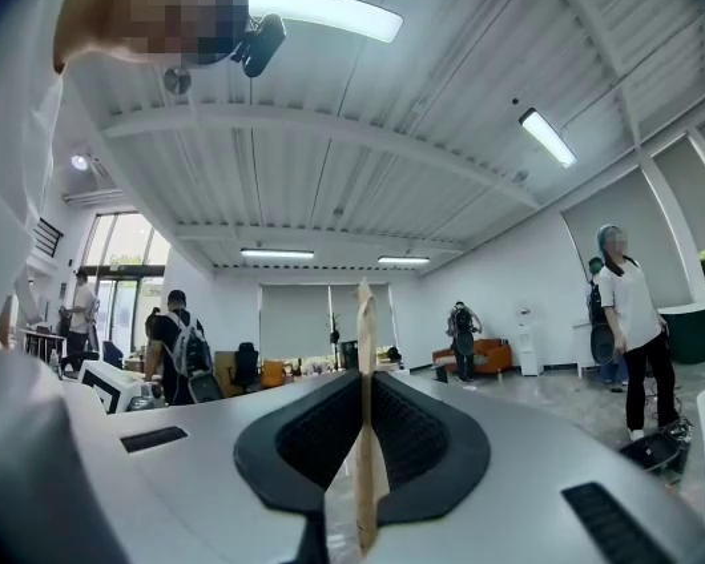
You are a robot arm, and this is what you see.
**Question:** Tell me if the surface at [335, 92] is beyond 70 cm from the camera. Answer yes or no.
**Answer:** yes

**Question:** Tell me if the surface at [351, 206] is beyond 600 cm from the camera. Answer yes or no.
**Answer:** no

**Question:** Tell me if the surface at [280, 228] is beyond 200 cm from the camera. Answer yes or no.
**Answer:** yes

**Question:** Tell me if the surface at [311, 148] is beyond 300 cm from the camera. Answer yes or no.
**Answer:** no

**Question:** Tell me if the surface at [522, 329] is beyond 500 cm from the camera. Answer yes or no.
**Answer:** no

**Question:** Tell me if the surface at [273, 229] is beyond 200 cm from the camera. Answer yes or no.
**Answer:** yes

